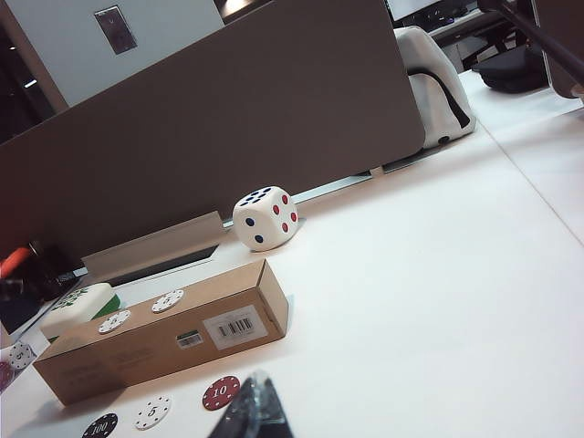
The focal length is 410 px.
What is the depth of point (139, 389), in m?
0.465
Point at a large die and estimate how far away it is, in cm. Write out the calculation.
Location: (266, 213)
Endpoints: (236, 233), (294, 204)
Size in pixels = √((294 − 236)² + (233 − 204)²) = 65 px
Physical size ≈ 10.7 cm
Distance = focal length × physical size ÷ size in pixels = 410 × 10.7 ÷ 65 = 67.5 cm
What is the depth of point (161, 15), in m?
2.956
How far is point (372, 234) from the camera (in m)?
0.568
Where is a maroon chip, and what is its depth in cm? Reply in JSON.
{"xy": [217, 396], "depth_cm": 39.6}
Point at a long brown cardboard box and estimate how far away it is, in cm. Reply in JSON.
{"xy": [228, 314], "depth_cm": 43.3}
